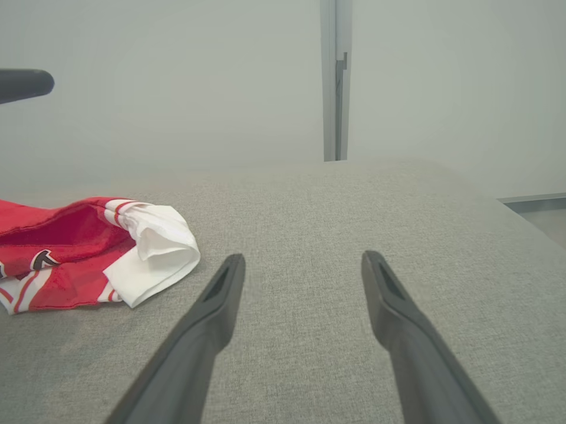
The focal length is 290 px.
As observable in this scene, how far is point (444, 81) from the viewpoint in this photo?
733 mm

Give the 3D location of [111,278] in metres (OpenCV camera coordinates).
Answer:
(-0.137, 0.053, 0.235)

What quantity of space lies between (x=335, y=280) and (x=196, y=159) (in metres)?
0.661

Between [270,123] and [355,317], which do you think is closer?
[355,317]

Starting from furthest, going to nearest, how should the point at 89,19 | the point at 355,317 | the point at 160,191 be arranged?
1. the point at 89,19
2. the point at 160,191
3. the point at 355,317

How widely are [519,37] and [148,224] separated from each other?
3.039ft

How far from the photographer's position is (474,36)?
2.245ft

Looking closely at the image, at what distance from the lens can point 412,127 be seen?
79.1cm

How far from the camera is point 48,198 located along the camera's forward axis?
439mm

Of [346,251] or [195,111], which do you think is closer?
[346,251]

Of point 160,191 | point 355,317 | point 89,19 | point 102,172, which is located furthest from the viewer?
point 102,172

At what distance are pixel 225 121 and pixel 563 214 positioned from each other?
1159mm

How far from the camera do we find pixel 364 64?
0.710m

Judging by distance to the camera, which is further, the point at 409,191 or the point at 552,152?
the point at 552,152

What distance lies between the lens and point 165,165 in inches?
32.07

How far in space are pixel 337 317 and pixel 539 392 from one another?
0.439ft

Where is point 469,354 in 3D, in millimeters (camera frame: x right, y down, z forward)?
(126, 97, 181)

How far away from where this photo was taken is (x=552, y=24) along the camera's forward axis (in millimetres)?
671

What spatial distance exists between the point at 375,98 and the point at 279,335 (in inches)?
27.82

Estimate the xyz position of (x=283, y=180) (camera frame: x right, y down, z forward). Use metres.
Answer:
(0.001, -0.045, 0.430)

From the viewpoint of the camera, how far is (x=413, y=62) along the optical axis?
711mm

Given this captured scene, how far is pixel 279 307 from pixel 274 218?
12.7 cm

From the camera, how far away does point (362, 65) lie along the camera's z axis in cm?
71.1
